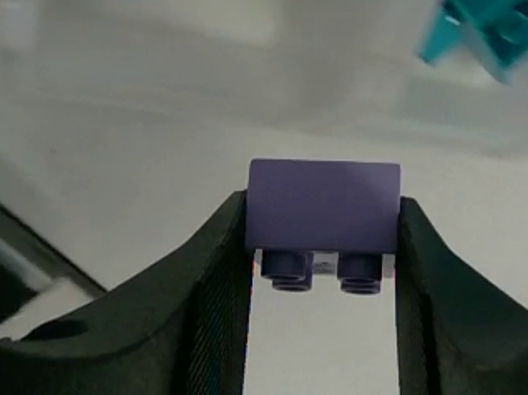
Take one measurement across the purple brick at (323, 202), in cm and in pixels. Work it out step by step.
Physical span ≈ 2.5 cm
Opposite edges: (320, 271), (325, 161)
Span in pixels = √((325 - 320)² + (271 - 161)²) = 110 px
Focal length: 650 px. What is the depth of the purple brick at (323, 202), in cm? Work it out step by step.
Depth = focal length × physical span / span in pixels = 650 × 2.5 / 110 = 14.8 cm
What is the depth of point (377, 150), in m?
0.350
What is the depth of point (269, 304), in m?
0.381
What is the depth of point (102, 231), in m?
0.322
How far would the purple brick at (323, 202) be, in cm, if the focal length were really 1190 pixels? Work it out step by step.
Depth = focal length × physical span / span in pixels = 1190 × 2.5 / 110 = 27.0 cm
